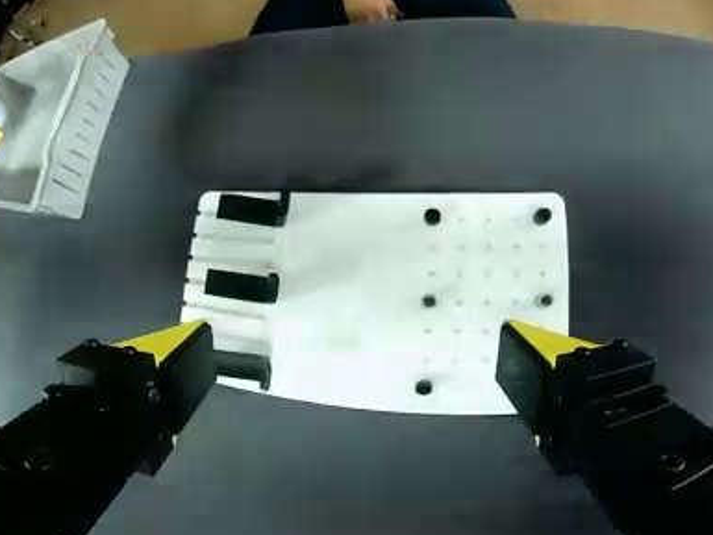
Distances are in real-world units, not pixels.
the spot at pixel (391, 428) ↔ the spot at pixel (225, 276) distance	16.2 centimeters
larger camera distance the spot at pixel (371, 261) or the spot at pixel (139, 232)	the spot at pixel (139, 232)
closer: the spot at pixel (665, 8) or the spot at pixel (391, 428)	the spot at pixel (391, 428)
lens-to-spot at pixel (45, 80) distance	42.3 centimeters
